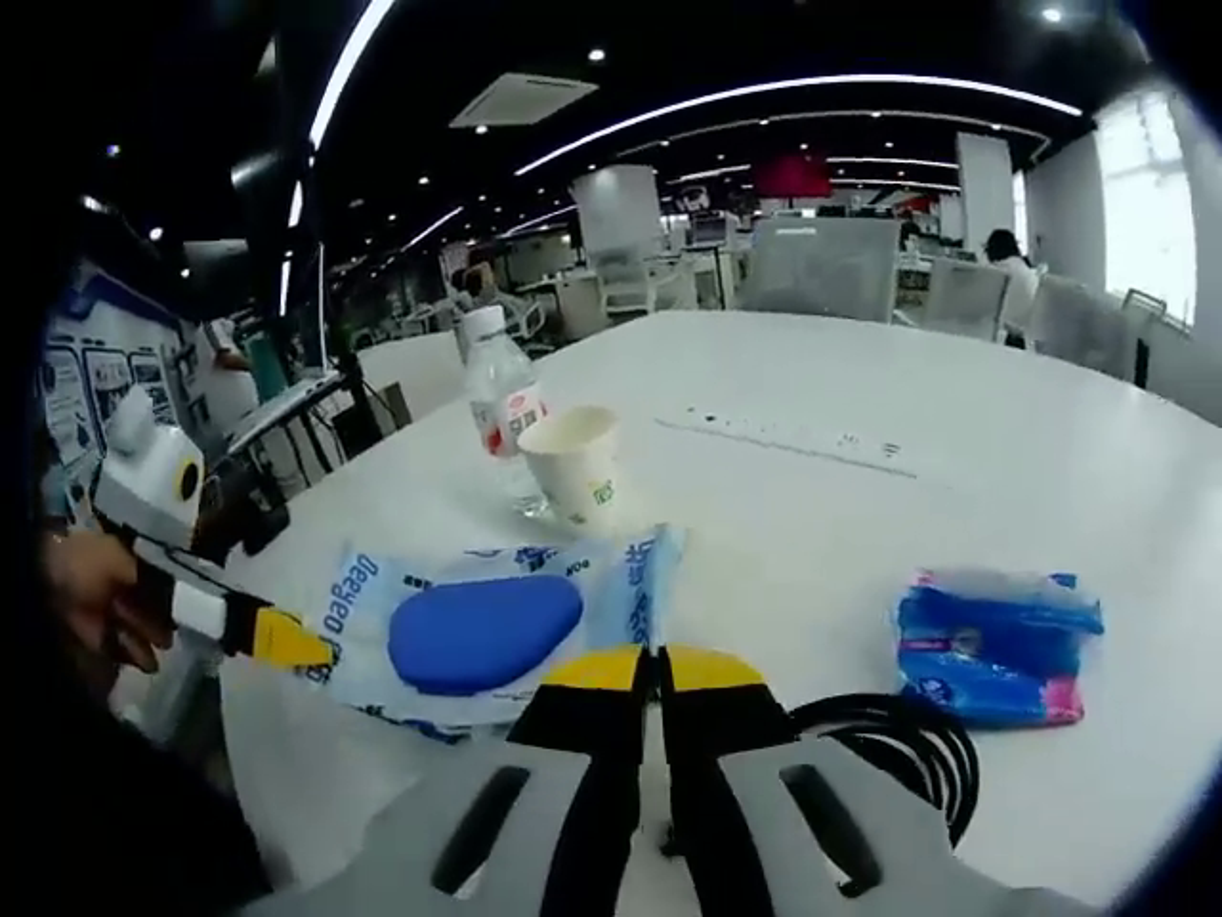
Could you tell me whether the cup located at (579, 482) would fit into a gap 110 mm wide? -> Yes
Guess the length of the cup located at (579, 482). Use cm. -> 9.1 cm
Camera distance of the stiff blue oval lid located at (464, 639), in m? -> 0.159 m
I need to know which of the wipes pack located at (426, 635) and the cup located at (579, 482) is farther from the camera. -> The cup
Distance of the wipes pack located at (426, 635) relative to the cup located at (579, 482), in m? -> 0.151 m
